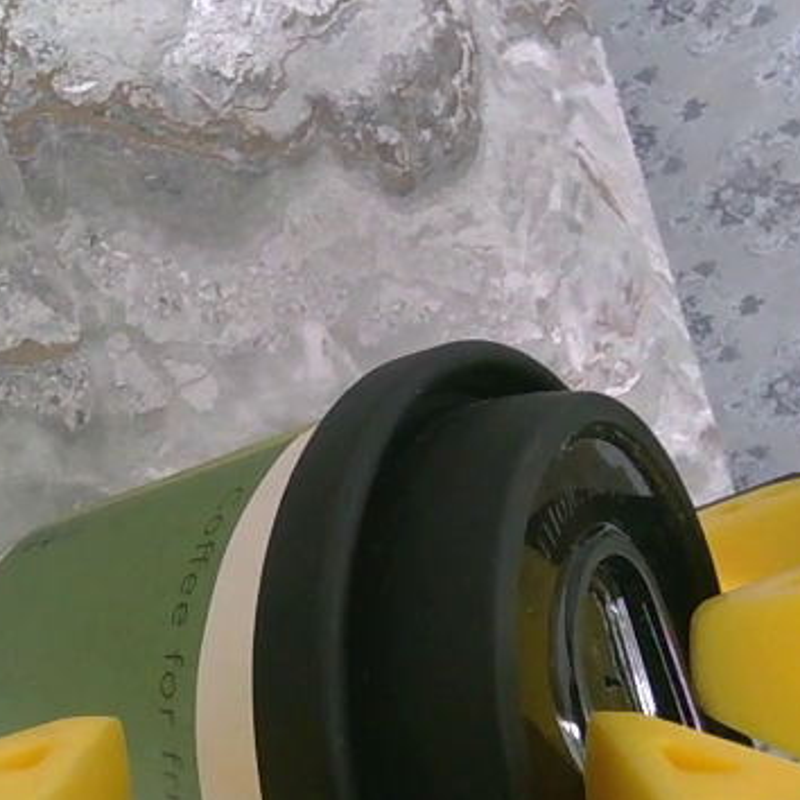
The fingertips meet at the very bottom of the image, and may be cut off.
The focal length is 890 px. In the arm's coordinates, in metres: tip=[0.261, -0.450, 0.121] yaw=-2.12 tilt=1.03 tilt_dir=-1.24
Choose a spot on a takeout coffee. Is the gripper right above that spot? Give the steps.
Takeout coffee: at (125, 638)
Where the gripper would land: (348, 766)
Error right in the picture ≈ -0.007 m
Error up in the picture ≈ 0.015 m
Picture right, in the arm's axes = (cos(yaw), sin(yaw)) = (cos(-2.12), sin(-2.12)) = (-0.522, -0.853)
Picture up, in the arm's axes = (-sin(yaw), cos(yaw)) = (0.853, -0.522)
Move = error right × picture right + error up × picture up = -0.007 × (-0.522, -0.853) + 0.015 × (0.853, -0.522) = (0.016, -0.002) m
Goal = tip + move = (0.261, -0.450) + (0.016, -0.002) = (0.277, -0.452) m
Distance to move = √(0.016² + (-0.002)²) = 0.016 m
Lined up (within 0.02 m)? 0.016 < 0.02, so yes
